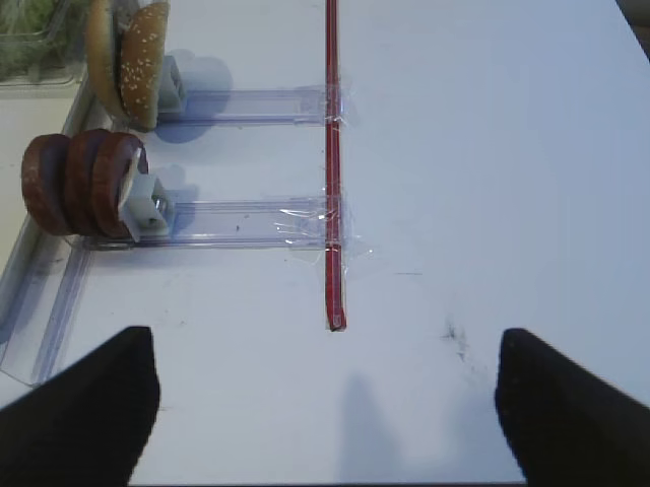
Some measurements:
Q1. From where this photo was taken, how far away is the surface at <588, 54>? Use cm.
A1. 43.2 centimeters.

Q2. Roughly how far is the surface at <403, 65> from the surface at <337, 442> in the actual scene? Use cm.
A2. 30.8 centimeters.

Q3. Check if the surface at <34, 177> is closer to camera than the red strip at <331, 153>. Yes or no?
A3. Yes.

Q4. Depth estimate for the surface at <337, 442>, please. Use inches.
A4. 10.3 inches.

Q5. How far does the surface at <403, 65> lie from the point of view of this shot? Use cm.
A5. 42.8 centimeters.

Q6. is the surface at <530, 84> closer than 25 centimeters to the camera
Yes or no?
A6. No.

